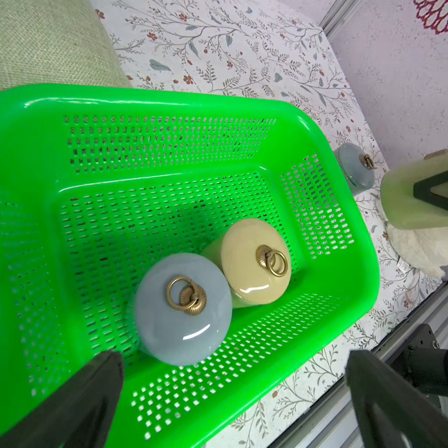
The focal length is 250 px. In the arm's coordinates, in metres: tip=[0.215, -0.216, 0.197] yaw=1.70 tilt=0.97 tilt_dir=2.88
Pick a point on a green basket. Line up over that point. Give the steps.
Green basket: pixel (98, 179)
Going straight down, the gripper lands at: (176, 350)
Offset right in the image ≈ -0.077 m
Offset up in the image ≈ 0.153 m
Image right, in the arm's axes = (cos(yaw), sin(yaw)) = (cos(1.70), sin(1.70)) = (-0.129, 0.992)
Image up, in the arm's axes = (-sin(yaw), cos(yaw)) = (-0.992, -0.129)
Move = offset right × image right + offset up × image up = -0.077 × (-0.129, 0.992) + 0.153 × (-0.992, -0.129) = (-0.142, -0.096) m
Target = tip + move = (0.215, -0.216) + (-0.142, -0.096) = (0.073, -0.312) m
Length of the move = √((-0.142)² + (-0.096)²) = 0.171 m
Lined up already (within 0.02 m)? 0.171 ≥ 0.02, so no
